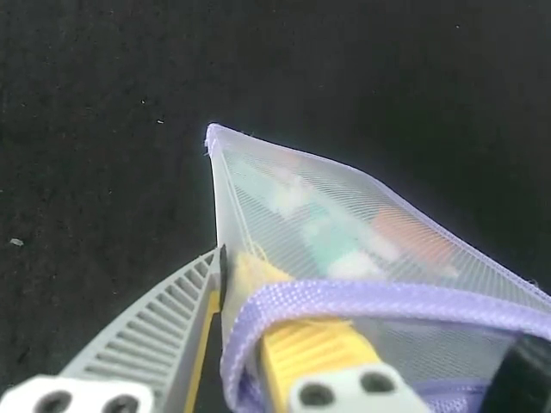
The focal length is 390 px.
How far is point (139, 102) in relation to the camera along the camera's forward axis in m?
0.269

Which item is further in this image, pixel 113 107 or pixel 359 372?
pixel 113 107

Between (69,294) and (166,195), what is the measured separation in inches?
3.56

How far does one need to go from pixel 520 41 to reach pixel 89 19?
331mm

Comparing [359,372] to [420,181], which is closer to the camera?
[359,372]

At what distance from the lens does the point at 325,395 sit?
7.3cm

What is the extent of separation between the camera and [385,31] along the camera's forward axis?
0.980 ft

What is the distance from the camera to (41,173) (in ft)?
0.848

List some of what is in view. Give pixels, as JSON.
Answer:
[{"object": "mesh pouch", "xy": [344, 232]}]

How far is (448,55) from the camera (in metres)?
0.308

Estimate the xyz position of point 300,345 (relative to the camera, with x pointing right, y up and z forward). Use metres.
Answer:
(0.007, -0.031, 0.085)

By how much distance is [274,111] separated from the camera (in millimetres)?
285

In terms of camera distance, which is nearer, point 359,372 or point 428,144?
point 359,372

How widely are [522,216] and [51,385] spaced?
351 millimetres

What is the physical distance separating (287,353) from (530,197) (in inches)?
12.62

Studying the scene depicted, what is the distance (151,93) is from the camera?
0.270m

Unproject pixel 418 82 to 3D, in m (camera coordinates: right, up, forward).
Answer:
(0.118, 0.092, 0.304)

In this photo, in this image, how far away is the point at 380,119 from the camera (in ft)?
0.980
